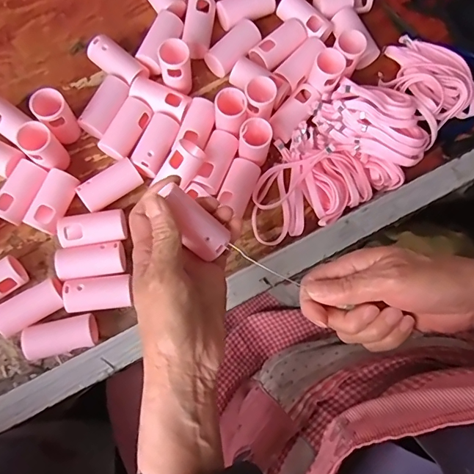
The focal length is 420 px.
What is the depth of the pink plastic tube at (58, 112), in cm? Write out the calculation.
Endpoints: (34, 92), (79, 137)
True size ~ 6.4 cm
Size in the image = sqrt((79 - 34)**2 + (137 - 92)**2) = 64 px
Distance from the camera = focal length * true size / size in the image = 420 * 6.4 / 64 = 42.0 cm
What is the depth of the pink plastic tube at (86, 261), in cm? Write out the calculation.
Endpoints: (54, 265), (125, 256)
True size ~ 7.0 cm
Size in the image = sqrt((125 - 54)**2 + (265 - 256)**2) = 72 px
Distance from the camera = focal length * true size / size in the image = 420 * 7.0 / 72 = 40.8 cm
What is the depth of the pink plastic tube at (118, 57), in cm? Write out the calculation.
Endpoints: (96, 36), (147, 77)
True size ~ 7.1 cm
Size in the image = sqrt((147 - 96)**2 + (77 - 36)**2) = 65 px
Distance from the camera = focal length * true size / size in the image = 420 * 7.1 / 65 = 45.9 cm
